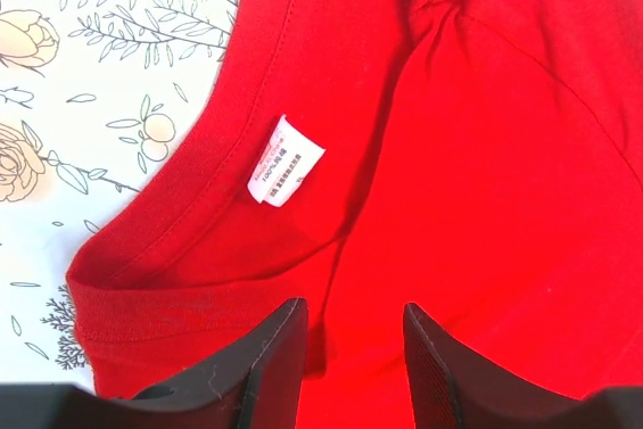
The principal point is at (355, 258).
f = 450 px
### Output the position of the small white label minus the position of the fingertips, along camera axes x forward, y left, z up, in cm.
[-0.5, 2.0, 5.1]

